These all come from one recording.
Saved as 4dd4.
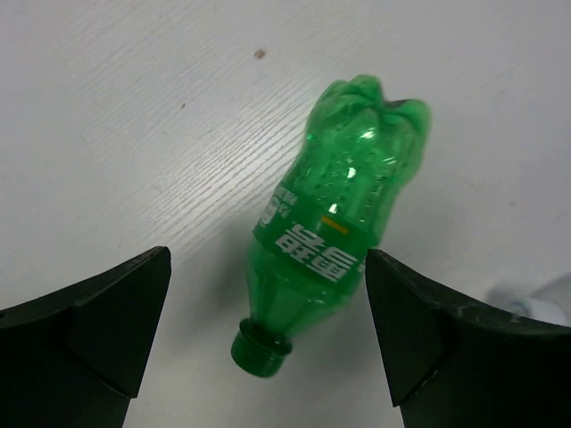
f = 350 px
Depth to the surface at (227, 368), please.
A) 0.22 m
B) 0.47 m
A

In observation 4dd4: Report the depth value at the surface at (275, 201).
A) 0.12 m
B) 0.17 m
B

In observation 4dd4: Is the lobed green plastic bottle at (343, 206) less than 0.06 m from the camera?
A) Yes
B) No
B

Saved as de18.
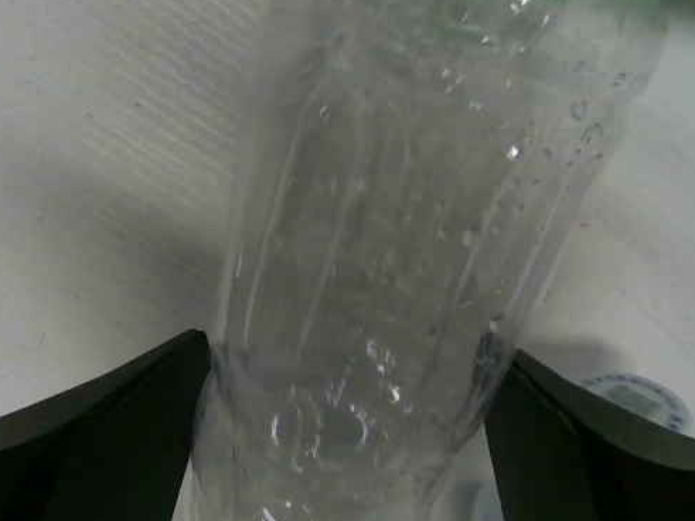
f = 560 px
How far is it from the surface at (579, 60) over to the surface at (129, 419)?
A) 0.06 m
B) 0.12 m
B

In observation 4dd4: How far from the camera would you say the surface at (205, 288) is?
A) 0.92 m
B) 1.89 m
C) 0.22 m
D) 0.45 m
C

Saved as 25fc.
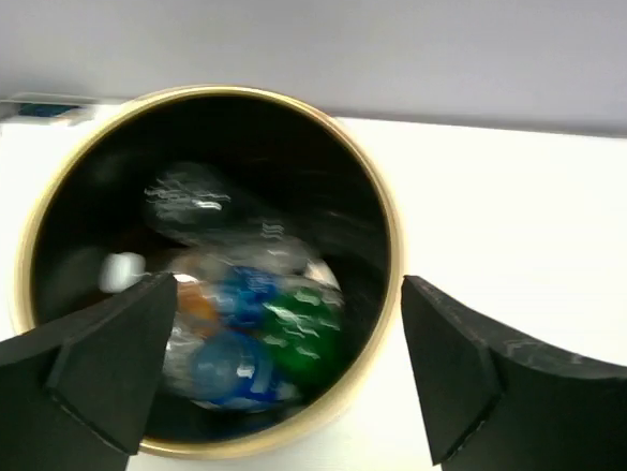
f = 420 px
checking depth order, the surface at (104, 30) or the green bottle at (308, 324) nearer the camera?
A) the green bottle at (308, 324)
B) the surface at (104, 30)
A

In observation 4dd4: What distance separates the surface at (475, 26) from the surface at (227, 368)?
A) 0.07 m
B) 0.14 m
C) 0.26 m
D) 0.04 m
C

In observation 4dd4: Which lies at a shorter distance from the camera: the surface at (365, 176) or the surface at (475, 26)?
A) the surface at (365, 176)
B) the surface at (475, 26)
A

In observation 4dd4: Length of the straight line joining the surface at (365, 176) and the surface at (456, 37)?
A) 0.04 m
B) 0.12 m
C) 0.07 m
B

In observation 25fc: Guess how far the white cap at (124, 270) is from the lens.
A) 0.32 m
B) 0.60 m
A

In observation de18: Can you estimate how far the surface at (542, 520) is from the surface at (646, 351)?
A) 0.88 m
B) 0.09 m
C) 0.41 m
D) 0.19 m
B

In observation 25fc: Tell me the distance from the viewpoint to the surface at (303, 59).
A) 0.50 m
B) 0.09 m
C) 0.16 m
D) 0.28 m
A

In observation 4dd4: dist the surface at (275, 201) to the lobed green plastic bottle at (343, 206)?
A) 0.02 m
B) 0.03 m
B

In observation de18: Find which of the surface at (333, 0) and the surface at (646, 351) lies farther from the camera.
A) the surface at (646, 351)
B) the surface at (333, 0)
A

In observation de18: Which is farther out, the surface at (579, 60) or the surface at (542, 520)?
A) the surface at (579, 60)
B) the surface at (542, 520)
A

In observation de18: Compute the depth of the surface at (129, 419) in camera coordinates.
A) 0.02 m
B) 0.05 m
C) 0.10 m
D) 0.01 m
C

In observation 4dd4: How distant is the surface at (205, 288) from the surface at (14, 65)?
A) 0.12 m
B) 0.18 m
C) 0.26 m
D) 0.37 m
B

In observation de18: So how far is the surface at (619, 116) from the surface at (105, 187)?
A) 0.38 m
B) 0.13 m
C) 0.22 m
B

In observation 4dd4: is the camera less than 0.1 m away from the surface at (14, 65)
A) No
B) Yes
A

